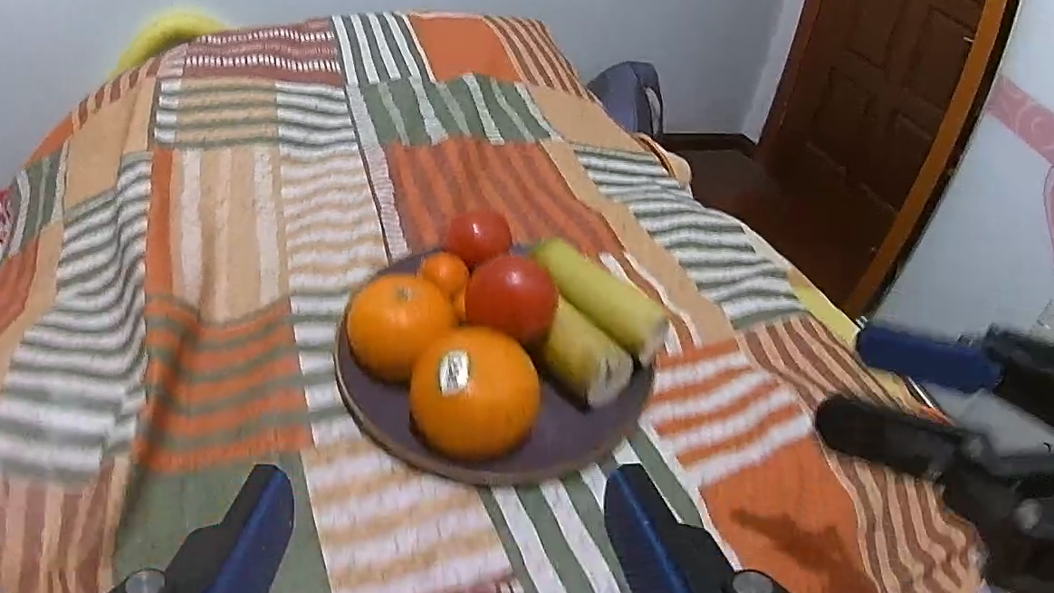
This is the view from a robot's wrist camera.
In terms of actual size, which is smaller: the red tomato at (512, 295) or the large orange at (473, 385)? Answer: The red tomato.
Is the large orange at (473, 385) down or up from the red tomato at (512, 295) as it appears in the image? Answer: Down.
For the large orange at (473, 385) to reach the location of the dark brown plate at (568, 438), what distances along the camera's left/right, up/down and forward/back are needed? Answer: 5.4 centimetres to the right, 3.3 centimetres down, 3.5 centimetres forward.
